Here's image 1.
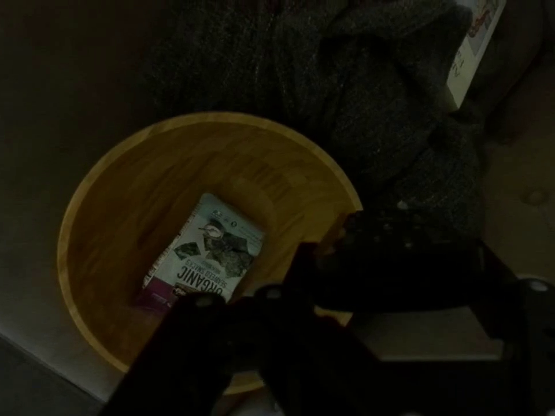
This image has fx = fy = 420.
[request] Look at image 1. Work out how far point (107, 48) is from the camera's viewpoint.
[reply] 48.0 centimeters
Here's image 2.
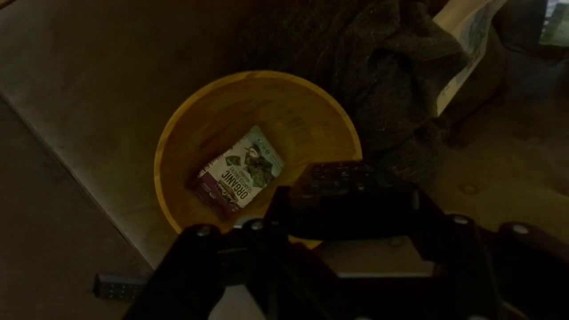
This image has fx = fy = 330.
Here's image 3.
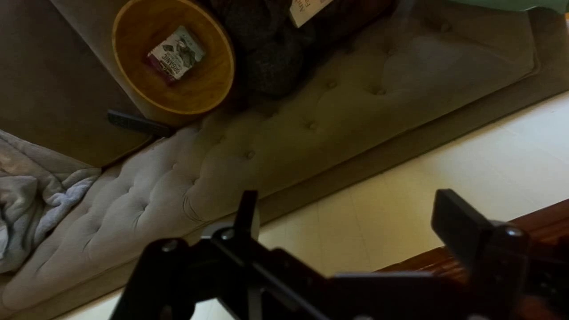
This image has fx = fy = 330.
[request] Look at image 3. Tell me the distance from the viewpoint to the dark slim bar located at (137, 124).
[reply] 98.2 centimeters
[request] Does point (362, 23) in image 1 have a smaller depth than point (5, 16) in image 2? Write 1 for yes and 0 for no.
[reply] 1
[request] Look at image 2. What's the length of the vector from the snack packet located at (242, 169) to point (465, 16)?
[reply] 41.4 centimeters
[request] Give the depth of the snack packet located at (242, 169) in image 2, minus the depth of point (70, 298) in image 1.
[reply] 12.7 centimeters
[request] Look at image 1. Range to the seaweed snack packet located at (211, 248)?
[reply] 47.4 centimeters
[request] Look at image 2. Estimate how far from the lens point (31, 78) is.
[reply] 50.5 centimeters
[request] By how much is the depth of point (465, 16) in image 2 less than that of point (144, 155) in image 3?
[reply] 51.6 centimeters
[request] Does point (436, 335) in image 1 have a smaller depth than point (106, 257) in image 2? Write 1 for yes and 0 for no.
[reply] 1
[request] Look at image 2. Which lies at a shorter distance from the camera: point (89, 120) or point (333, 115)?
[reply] point (333, 115)
